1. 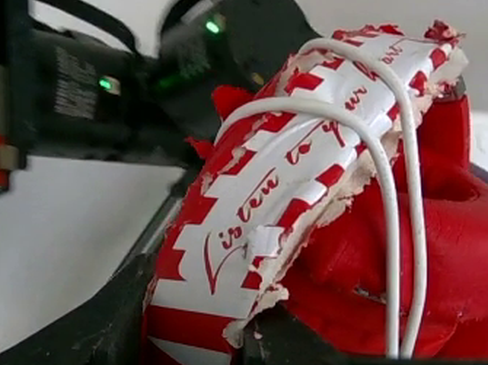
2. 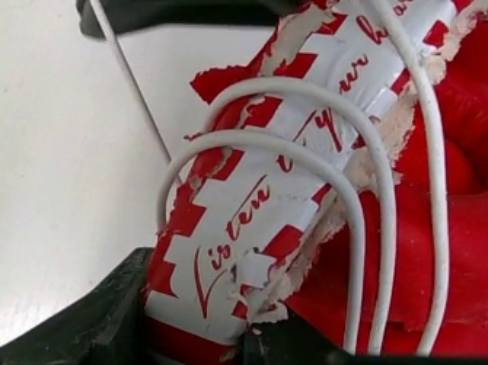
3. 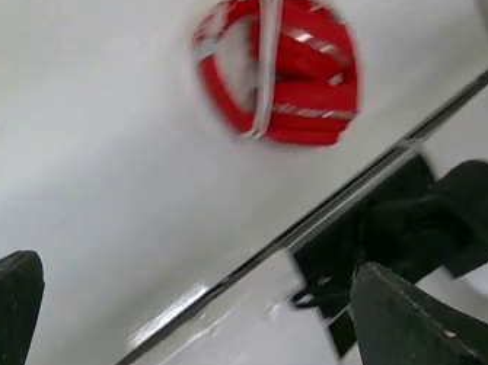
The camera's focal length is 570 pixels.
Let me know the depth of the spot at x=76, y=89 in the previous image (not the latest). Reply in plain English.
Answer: Approximately 37 centimetres.
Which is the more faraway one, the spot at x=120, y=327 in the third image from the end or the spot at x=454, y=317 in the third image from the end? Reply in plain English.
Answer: The spot at x=454, y=317 in the third image from the end lies farther out.
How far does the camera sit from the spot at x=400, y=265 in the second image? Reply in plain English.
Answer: 13 centimetres.
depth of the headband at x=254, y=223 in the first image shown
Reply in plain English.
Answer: Looks like 11 centimetres.
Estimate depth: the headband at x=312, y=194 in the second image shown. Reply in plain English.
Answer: Approximately 11 centimetres.
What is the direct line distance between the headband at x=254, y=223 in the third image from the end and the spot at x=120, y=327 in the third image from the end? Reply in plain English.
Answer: My estimate is 3 centimetres.
